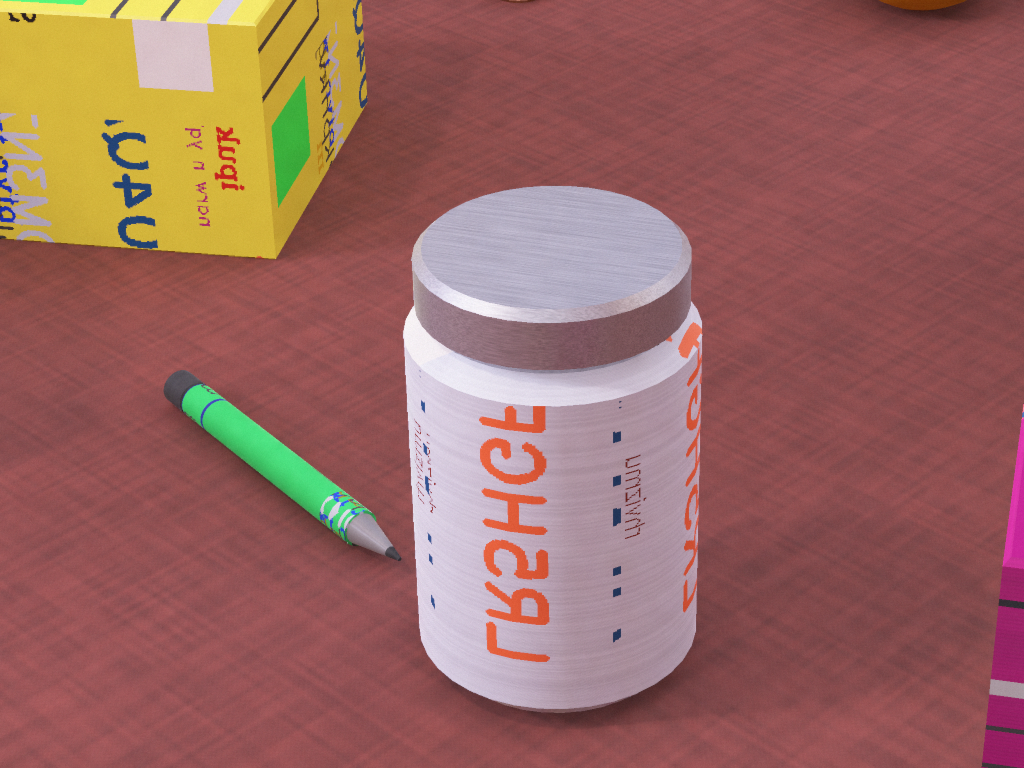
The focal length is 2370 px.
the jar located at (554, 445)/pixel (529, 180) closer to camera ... the jar located at (554, 445)
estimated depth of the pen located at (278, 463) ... 603 millimetres
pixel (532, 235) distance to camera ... 501 millimetres
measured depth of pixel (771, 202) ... 739 millimetres
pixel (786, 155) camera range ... 767 millimetres
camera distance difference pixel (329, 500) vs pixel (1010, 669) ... 324 millimetres
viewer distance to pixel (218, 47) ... 680 millimetres
